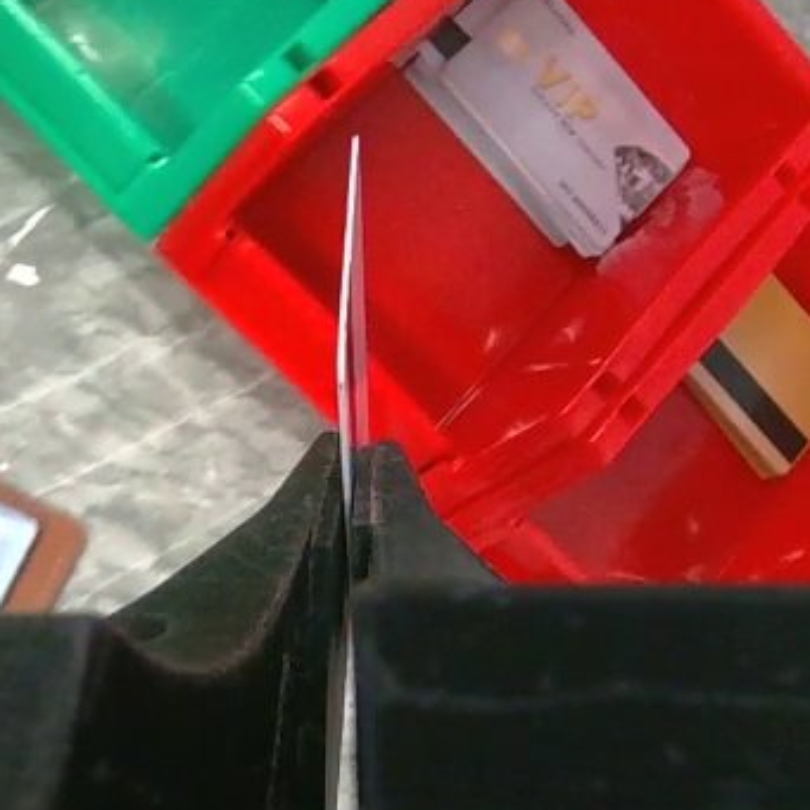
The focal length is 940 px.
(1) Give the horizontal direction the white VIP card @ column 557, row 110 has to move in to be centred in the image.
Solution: left
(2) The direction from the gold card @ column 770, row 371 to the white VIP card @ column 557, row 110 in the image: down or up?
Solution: up
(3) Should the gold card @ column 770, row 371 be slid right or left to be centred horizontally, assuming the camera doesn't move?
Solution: left
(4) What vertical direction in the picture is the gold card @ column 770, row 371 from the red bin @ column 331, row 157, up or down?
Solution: down
